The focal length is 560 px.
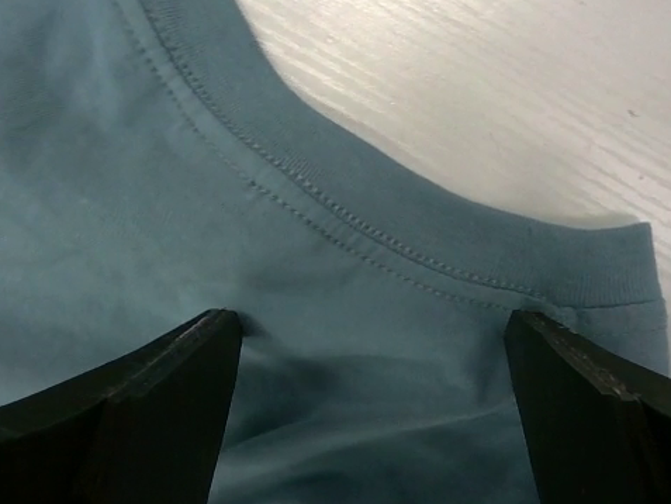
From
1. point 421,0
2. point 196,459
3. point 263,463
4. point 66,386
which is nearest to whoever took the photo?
point 66,386

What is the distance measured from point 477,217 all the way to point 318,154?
0.045m

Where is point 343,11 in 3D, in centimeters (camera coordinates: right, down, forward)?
(0.2, -6.3, 14.5)

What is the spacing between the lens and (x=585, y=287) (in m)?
0.142

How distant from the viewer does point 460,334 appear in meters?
0.145

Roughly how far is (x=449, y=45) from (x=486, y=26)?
0.034 feet

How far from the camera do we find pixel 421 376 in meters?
0.149

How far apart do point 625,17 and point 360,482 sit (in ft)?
0.473

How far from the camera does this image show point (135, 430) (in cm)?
9.0

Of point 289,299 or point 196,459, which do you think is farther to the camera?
point 289,299

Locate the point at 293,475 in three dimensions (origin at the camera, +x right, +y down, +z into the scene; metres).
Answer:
(-0.012, 0.064, 0.162)

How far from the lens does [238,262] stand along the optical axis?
150 mm

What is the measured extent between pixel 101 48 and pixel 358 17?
2.64 inches

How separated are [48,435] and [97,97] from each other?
104 mm

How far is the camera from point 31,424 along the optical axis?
7.6 cm

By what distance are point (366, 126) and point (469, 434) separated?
90 millimetres

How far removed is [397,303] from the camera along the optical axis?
0.473ft

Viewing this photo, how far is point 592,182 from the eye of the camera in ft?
0.467

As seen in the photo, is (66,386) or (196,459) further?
(196,459)

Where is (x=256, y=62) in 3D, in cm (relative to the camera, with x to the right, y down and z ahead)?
(-2.1, -5.0, 14.6)

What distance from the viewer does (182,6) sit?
144mm

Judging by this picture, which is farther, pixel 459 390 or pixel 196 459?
pixel 459 390

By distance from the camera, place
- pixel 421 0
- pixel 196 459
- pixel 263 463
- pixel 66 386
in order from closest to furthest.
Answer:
pixel 66 386 < pixel 196 459 < pixel 421 0 < pixel 263 463
